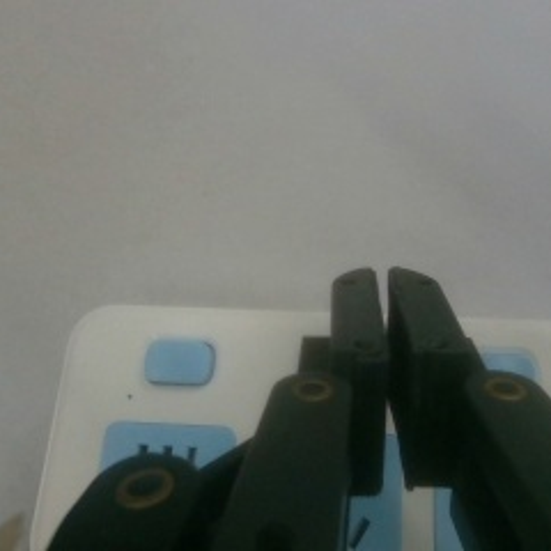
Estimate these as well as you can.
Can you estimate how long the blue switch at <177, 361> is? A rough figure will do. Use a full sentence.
At its longest, the blue switch at <177, 361> measures roughly 2 cm.
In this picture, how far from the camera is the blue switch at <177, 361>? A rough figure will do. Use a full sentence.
Measured from the camera, the blue switch at <177, 361> is 13 cm away.
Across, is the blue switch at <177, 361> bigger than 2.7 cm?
no
